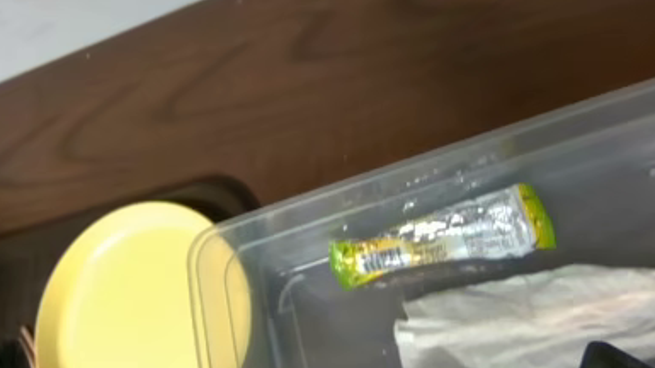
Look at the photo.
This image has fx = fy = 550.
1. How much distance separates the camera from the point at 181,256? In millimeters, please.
429
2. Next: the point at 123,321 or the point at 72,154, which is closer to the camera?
point at 123,321
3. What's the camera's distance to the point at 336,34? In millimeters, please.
458
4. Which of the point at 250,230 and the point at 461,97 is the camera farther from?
point at 461,97
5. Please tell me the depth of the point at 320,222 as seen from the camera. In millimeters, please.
341
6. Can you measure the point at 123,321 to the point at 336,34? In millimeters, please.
287
